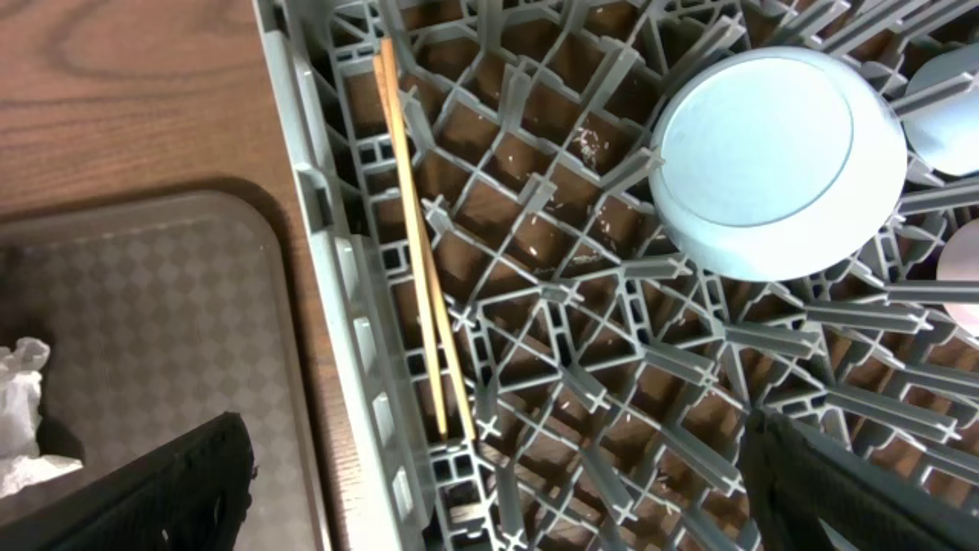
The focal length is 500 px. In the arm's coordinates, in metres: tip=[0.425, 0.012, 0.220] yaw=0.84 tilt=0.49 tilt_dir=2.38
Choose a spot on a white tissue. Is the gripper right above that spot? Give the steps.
White tissue: pixel (28, 469)
Going straight down, the gripper lands at: (481, 351)
Gap right in the image ≈ -0.276 m
Gap up in the image ≈ -0.073 m
Image right, in the arm's axes = (cos(yaw), sin(yaw)) = (cos(0.84), sin(0.84)) = (0.667, 0.745)
Image up, in the arm's axes = (-sin(yaw), cos(yaw)) = (-0.745, 0.667)
Move = gap right × image right + gap up × image up = -0.276 × (0.667, 0.745) + (-0.073) × (-0.745, 0.667) = (-0.130, -0.254) m
Target = tip + move = (0.425, 0.012) + (-0.130, -0.254) = (0.295, -0.242) m
Length of the move = √((-0.130)² + (-0.254)²) = 0.285 m
Lined up (within 0.02 m)? 0.285 ≥ 0.02, so no
